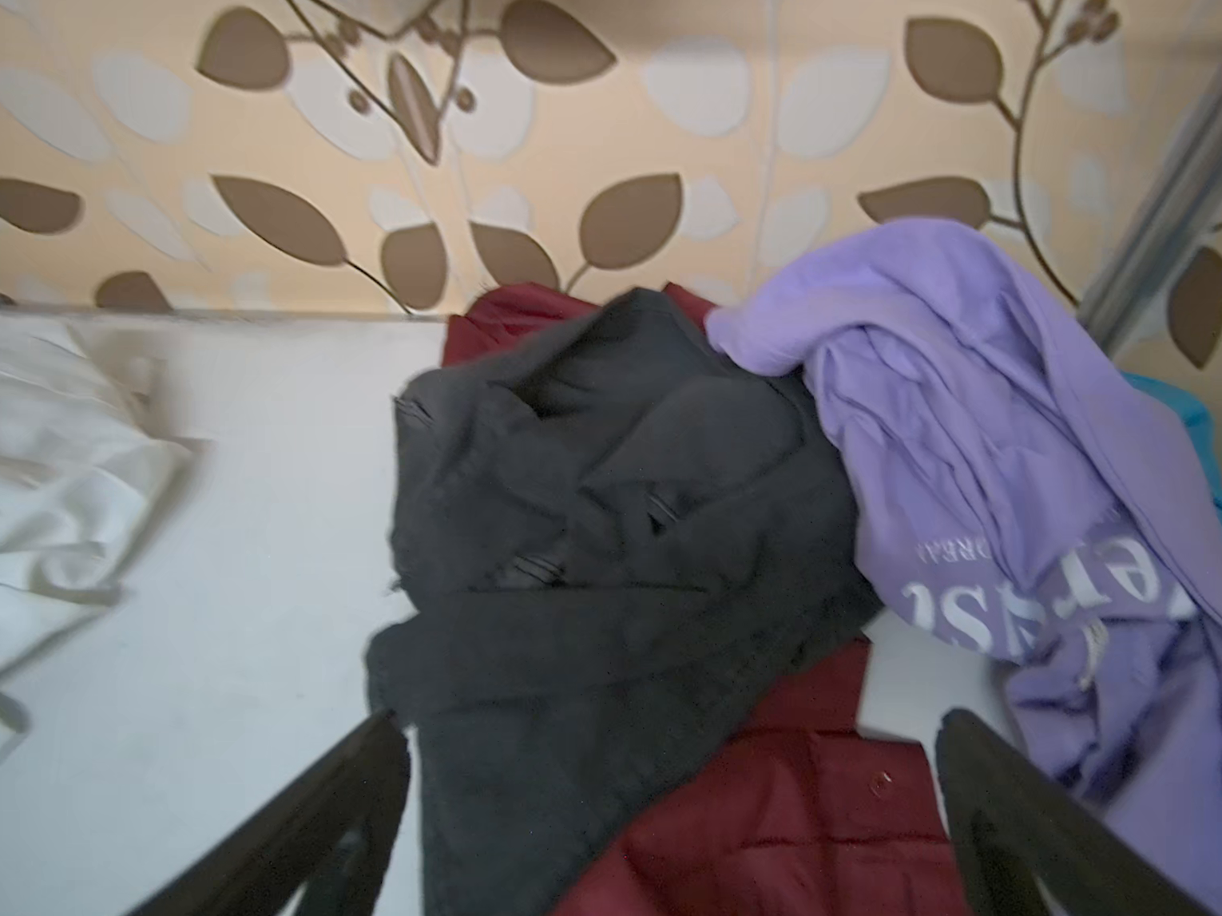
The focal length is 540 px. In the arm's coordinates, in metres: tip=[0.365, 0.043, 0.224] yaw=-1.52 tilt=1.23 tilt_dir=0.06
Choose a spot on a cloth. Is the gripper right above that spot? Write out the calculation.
Cloth: at (624, 510)
Where the gripper would land: (674, 877)
Gap right in the image ≈ -0.025 m
Gap up in the image ≈ 0.157 m
Image right, in the arm's axes = (cos(yaw), sin(yaw)) = (cos(-1.52), sin(-1.52)) = (0.051, -0.999)
Image up, in the arm's axes = (-sin(yaw), cos(yaw)) = (0.999, 0.051)
Move = gap right · image right + gap up · image up = -0.025 · (0.051, -0.999) + 0.157 · (0.999, 0.051) = (0.156, 0.033) m
Target = tip + move = (0.365, 0.043) + (0.156, 0.033) = (0.521, 0.076) m
Distance to move = √(0.156² + 0.033²) = 0.159 m
Lined up (within 0.02 m)? 0.159 ≥ 0.02, so no
